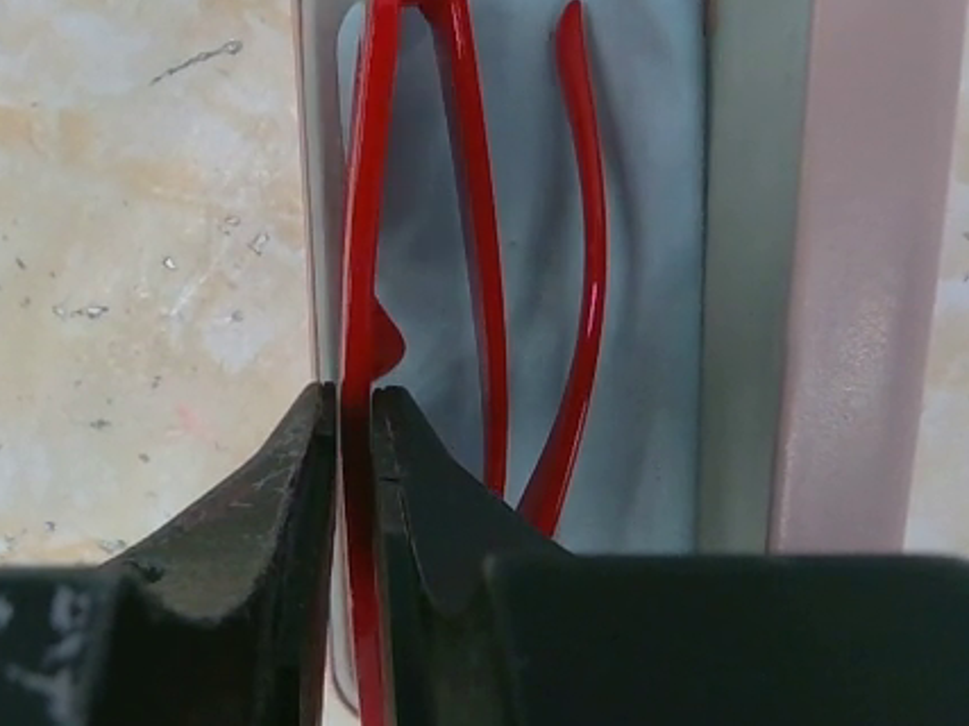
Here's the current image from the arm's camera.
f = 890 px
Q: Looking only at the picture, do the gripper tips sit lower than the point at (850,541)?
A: No.
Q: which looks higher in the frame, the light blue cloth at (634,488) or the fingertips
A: The fingertips are higher in the frame.
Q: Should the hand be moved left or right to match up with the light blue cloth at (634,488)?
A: Easy: right.
